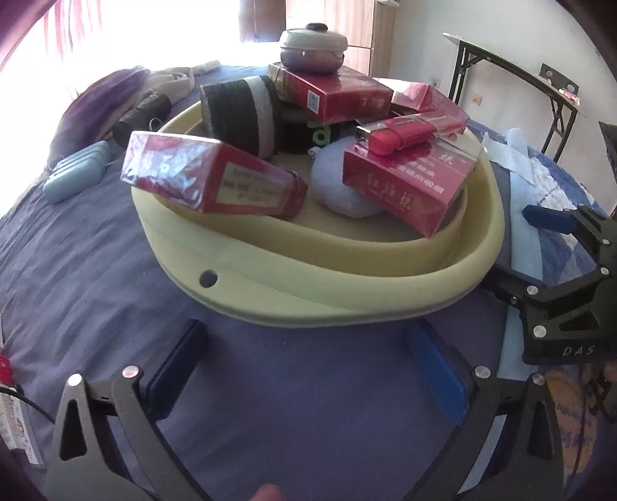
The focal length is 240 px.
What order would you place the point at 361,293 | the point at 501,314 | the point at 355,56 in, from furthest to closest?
the point at 355,56 > the point at 501,314 > the point at 361,293

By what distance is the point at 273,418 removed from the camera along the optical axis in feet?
0.29

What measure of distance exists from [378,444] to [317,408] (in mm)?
37

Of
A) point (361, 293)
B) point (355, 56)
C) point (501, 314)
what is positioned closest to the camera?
point (361, 293)

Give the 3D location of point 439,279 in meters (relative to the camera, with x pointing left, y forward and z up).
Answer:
(-0.047, 0.072, -0.010)

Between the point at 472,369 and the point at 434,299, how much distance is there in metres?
0.03

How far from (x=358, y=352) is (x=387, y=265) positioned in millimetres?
50

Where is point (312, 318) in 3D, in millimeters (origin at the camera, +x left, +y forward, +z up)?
(-3, 71, -21)

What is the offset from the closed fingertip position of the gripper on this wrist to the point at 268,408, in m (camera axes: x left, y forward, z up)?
(0.016, -0.040, -0.038)

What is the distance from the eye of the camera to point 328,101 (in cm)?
9.9

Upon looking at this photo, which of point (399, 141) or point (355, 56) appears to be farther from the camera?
point (355, 56)

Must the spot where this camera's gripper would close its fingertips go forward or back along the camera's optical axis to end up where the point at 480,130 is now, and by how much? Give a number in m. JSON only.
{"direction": "forward", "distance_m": 0.088}

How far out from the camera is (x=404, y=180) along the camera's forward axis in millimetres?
81

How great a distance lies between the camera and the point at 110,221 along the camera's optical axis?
14.0 cm

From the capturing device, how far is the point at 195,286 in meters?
0.07

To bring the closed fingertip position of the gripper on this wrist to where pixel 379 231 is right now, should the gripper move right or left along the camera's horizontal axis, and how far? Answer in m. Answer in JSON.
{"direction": "right", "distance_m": 0.039}

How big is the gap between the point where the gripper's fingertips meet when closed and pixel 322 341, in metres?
0.03

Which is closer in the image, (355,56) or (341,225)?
(341,225)

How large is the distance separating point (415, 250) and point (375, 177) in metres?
0.03

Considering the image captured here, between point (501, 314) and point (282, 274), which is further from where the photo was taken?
point (501, 314)

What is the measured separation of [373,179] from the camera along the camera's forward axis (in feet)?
0.30

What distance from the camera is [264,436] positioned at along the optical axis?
82 millimetres

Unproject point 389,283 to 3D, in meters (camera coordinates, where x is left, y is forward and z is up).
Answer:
(-0.027, 0.070, -0.010)

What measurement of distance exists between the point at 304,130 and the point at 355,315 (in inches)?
4.35

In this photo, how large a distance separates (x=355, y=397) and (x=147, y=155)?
132 mm

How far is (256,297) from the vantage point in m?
0.07

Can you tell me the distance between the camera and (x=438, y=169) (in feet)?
0.28
